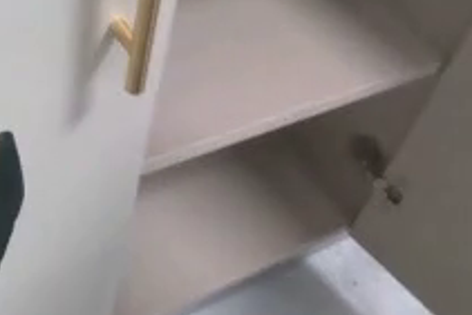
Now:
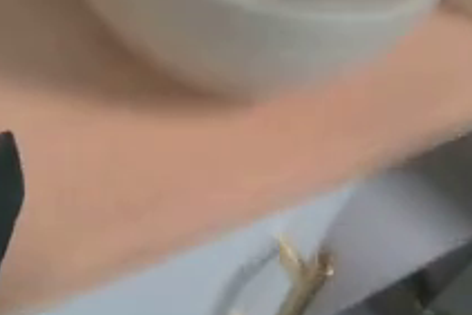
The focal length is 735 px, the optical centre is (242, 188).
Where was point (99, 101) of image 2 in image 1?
out of view
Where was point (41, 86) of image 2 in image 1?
out of view
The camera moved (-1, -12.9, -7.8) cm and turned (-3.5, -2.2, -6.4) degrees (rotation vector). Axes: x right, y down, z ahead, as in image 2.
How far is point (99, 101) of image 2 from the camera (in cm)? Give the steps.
In image 1: out of view, so can't triangulate
Depth by eye ≈ 24.0 cm
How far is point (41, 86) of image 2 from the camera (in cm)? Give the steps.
In image 1: out of view, so can't triangulate
Depth by eye ≈ 23.7 cm
